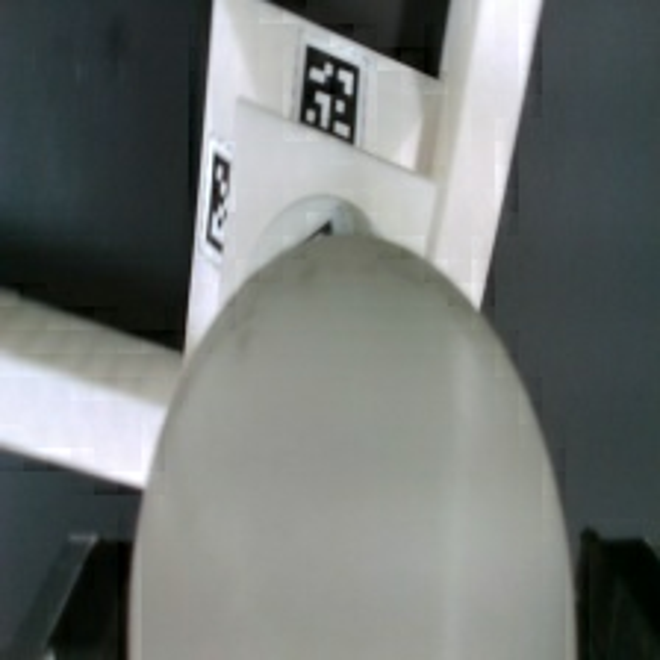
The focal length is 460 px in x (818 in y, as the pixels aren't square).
(1) What's the distance to the spot at pixel column 381, row 284 from the camera position?
Solution: 2.4 in.
(2) Roughly how far is the spot at pixel column 605, row 83 from the spot at pixel column 139, row 36 in the actual scene?
Solution: 7.3 in.
(3) Could you work out the distance between the spot at pixel column 213, row 192 and the spot at pixel column 428, row 210?
Solution: 3.3 in.
(4) The spot at pixel column 213, row 192 is how far from the camera?
Solution: 6.8 in.
(5) Find the depth of the spot at pixel column 128, row 355.
Solution: 7.2 in.
(6) Between the spot at pixel column 131, row 272 and the spot at pixel column 381, row 284, how far is it?
Solution: 6.1 in.
(7) How far does the camera sit from the spot at pixel column 139, row 36?
Solution: 6.8 in.
